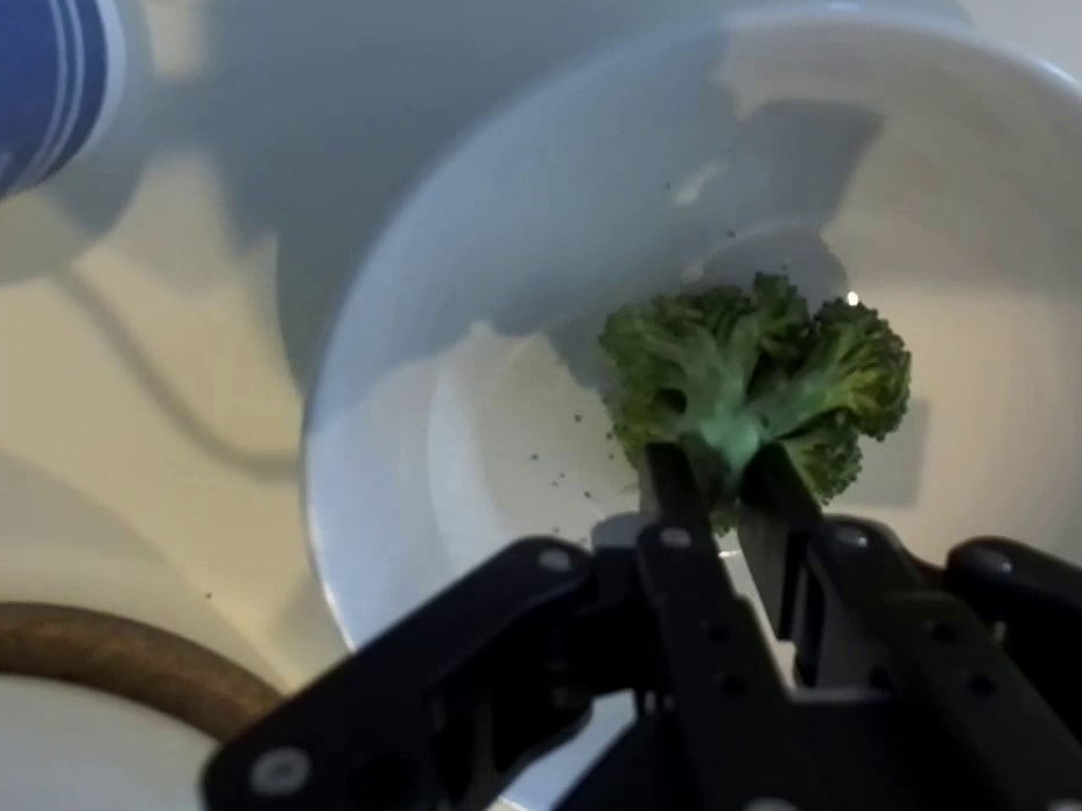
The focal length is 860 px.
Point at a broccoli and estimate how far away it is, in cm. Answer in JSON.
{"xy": [759, 376], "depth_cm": 17.5}
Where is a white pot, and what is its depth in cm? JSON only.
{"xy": [2, 755], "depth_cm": 17.7}
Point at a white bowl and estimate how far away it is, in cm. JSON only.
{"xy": [1062, 325], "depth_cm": 18.4}
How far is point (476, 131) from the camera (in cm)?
13.4
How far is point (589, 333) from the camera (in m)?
0.201
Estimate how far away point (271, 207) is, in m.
0.193
